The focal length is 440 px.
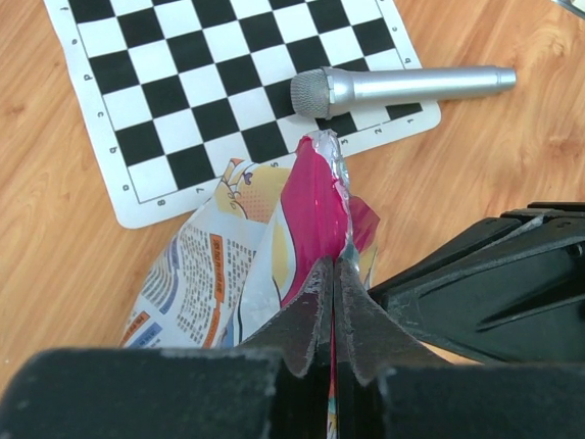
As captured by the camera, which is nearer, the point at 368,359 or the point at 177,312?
the point at 368,359

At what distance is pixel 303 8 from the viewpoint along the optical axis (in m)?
0.460

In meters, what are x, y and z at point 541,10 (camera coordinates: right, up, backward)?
(0.289, 0.242, -0.478)

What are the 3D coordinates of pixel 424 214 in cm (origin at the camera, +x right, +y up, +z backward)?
(13.5, 0.5, -43.8)

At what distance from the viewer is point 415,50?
1.514ft

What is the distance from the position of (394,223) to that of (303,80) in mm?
164

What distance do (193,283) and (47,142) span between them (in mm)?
249

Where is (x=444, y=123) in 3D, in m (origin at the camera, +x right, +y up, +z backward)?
(0.162, 0.102, -0.452)

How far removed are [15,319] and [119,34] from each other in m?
0.279

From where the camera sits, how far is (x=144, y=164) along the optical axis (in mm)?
430

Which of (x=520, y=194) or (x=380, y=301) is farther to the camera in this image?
(x=520, y=194)

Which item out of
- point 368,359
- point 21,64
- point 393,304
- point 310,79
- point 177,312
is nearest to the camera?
point 368,359

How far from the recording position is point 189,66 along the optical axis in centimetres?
44.4

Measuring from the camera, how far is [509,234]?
6.71 inches

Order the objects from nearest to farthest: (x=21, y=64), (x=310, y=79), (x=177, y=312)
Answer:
(x=177, y=312) → (x=310, y=79) → (x=21, y=64)

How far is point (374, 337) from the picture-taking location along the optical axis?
82 millimetres

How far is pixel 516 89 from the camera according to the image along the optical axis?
462 mm

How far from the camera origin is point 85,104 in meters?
0.434

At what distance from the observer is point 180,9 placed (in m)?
0.451

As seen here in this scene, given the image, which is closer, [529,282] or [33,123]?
[529,282]

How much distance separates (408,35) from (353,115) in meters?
0.114

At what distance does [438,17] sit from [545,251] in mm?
405

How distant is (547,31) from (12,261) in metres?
0.599
